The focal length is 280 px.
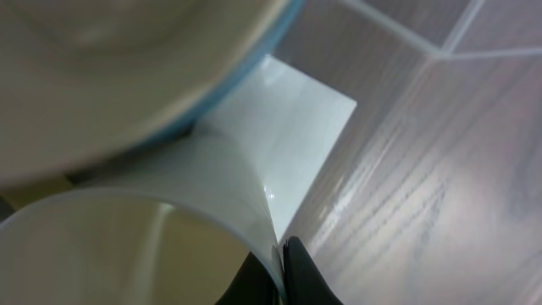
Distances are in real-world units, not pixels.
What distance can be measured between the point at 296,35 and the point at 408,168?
0.096 meters

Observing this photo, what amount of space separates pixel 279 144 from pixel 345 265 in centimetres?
8.6

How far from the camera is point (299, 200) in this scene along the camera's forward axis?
159mm

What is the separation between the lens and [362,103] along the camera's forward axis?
14.9cm

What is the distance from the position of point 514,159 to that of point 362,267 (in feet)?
0.350

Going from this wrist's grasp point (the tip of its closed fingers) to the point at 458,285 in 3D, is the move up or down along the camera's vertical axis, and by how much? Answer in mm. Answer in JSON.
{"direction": "down", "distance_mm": 49}

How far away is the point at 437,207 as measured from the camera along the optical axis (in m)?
0.161

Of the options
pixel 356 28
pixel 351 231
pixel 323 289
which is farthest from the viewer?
pixel 351 231

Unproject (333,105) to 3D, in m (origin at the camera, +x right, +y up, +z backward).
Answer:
(0.033, 0.026, -0.149)

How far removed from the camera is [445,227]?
16.3 cm

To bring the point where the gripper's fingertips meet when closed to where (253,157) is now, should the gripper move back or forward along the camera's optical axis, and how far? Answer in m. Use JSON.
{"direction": "forward", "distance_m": 0.059}

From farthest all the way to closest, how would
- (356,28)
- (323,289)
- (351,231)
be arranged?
(351,231) → (356,28) → (323,289)

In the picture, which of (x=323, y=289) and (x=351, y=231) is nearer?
(x=323, y=289)

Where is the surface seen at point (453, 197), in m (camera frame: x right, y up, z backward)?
(0.105, -0.026, -0.159)

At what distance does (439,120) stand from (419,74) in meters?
0.028

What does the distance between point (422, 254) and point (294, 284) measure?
0.139 meters

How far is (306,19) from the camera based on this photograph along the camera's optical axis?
0.140 metres

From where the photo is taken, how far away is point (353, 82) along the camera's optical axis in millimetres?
147

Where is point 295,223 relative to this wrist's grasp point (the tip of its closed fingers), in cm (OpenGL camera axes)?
(1.4, -0.8, -6.7)

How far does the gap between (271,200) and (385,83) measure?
90 millimetres

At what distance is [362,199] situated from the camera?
0.523 feet

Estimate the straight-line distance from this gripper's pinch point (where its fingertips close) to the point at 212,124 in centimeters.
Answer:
8.0

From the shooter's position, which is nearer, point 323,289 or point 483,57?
point 323,289

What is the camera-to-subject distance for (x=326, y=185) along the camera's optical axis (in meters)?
0.158

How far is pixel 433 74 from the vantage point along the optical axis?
0.146 metres

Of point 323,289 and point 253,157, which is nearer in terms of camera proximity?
point 323,289

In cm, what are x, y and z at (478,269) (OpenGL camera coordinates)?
(12.7, -7.2, -16.8)
